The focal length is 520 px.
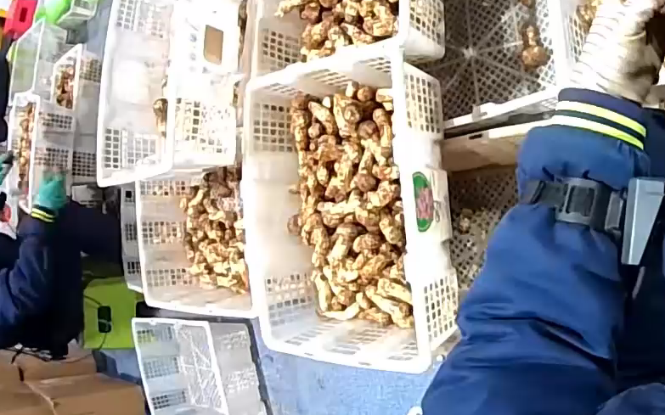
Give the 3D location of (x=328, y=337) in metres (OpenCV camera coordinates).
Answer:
(-0.018, 0.230, 0.922)

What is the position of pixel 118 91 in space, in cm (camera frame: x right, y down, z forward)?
(-52.2, -23.7, 112.7)

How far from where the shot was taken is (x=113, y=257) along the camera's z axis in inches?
73.79

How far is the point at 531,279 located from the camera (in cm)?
34.8

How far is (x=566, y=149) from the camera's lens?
13.88 inches

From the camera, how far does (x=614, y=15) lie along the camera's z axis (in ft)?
1.093

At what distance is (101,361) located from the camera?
2.297 metres

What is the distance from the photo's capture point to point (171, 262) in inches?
52.36

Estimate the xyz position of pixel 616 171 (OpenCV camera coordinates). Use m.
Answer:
(0.208, -0.024, 0.341)

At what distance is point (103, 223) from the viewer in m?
1.955

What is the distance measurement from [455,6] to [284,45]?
37.6 cm

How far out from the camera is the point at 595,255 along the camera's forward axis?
34.5 cm

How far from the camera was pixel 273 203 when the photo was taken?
97.8 centimetres
